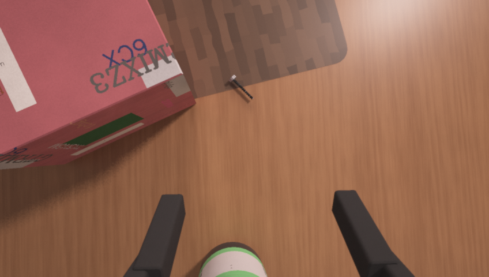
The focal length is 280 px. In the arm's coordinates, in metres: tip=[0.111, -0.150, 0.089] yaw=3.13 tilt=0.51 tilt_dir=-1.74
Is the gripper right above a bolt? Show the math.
Bolt: pixel (240, 86)
Spot straight below the gripper: (237, 176)
Error right in the image ≈ 0.003 m
Error up in the image ≈ 0.080 m
Image right, in the arm's axes = (cos(yaw), sin(yaw)) = (cos(3.13), sin(3.13)) = (-1.000, 0.012)
Image up, in the arm's axes = (-sin(yaw), cos(yaw)) = (-0.012, -1.000)
Move = error right × image right + error up × image up = 0.003 × (-1.000, 0.012) + 0.080 × (-0.012, -1.000) = (-0.004, -0.080) m
Target = tip + move = (0.111, -0.150) + (-0.004, -0.080) = (0.107, -0.230) m
Length of the move = √((-0.004)² + (-0.080)²) = 0.080 m
Lined up (within 0.02 m)? 0.080 ≥ 0.02, so no
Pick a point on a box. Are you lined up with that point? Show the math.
Box: pixel (81, 77)
Spot straight below the gripper: (237, 176)
Error right in the image ≈ -0.090 m
Error up in the image ≈ 0.064 m
Image right, in the arm's axes = (cos(yaw), sin(yaw)) = (cos(3.13), sin(3.13)) = (-1.000, 0.012)
Image up, in the arm's axes = (-sin(yaw), cos(yaw)) = (-0.012, -1.000)
Move = error right × image right + error up × image up = -0.090 × (-1.000, 0.012) + 0.064 × (-0.012, -1.000) = (0.089, -0.065) m
Target = tip + move = (0.111, -0.150) + (0.089, -0.065) = (0.200, -0.215) m
Length of the move = √(0.089² + (-0.065)²) = 0.110 m
Lined up (within 0.02 m)? 0.110 ≥ 0.02, so no
